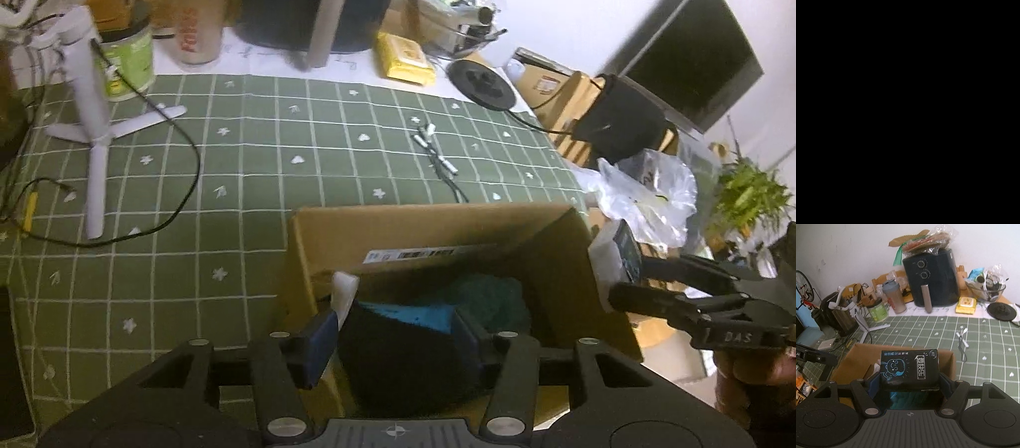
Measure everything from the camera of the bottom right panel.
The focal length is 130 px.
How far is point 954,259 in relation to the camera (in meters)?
0.556

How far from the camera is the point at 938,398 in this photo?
0.246 m

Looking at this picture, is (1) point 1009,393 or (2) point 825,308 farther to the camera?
(2) point 825,308

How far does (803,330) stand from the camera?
332.8cm

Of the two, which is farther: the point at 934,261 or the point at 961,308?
the point at 961,308

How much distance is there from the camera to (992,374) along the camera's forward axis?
0.311 meters

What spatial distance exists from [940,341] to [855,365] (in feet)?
1.012

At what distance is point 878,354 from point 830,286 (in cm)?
174.5

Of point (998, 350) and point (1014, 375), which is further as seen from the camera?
point (998, 350)

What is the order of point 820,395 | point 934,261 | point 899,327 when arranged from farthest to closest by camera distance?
point 899,327 → point 934,261 → point 820,395

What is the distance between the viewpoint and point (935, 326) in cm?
55.2

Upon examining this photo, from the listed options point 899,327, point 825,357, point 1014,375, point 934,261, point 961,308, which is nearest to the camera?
point 825,357

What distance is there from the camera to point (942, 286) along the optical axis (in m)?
0.565

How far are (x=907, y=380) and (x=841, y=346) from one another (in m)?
0.653

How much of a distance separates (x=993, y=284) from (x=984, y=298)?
0.090 m

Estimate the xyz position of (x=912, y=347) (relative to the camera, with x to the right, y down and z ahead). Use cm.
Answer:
(1.8, 4.3, 49.6)

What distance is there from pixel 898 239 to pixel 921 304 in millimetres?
365

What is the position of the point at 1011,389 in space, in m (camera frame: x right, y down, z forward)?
(0.289, 0.143, 0.252)

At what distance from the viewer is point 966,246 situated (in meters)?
0.619

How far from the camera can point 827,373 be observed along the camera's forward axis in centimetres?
52.3

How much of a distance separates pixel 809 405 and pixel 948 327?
1.728 feet

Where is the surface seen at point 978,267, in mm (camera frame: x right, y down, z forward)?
(454, -457, 677)

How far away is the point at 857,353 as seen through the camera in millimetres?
338
